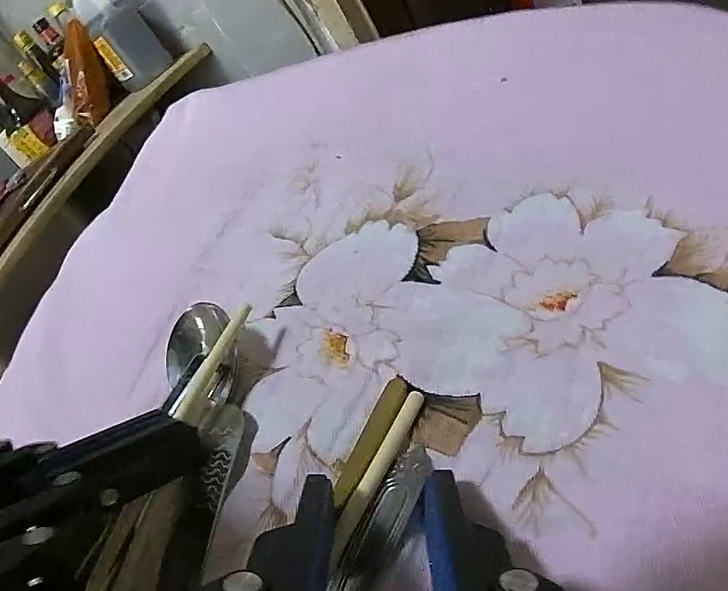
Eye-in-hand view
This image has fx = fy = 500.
what is distance of the spoon at pixel [195, 336] to the camera
I need it in centimetres. Leave out the unit.
17.4
Looking at this photo, would you say pixel [654, 15] is nearer to the camera than pixel [261, 508]? Return a boolean.
False
Estimate, in the real 3D scene, the distance from pixel [328, 417] to the patterned metal handle at pixel [393, 505]. I need it in centimetres. Leave out the unit.
3.8
Camera distance of the patterned metal handle at pixel [393, 505], in centimetres? Leave out the unit.
11.7
Say how far pixel [290, 301] is from the spoon at pixel [195, 336]. I need it in centimetres. Leave out the unit.
3.9
Is pixel [198, 236] or pixel [290, 301] the nearer one?
pixel [290, 301]
